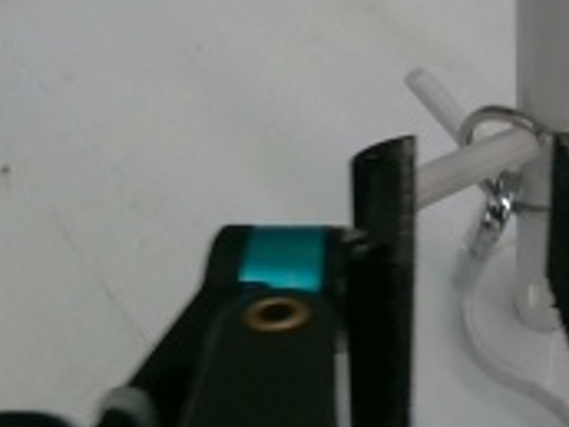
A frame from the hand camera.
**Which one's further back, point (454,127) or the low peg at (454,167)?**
point (454,127)

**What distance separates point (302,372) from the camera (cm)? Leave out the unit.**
6.2

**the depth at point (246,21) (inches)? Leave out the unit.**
14.7

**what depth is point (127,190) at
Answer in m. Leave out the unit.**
0.343

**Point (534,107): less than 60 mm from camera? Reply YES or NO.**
NO

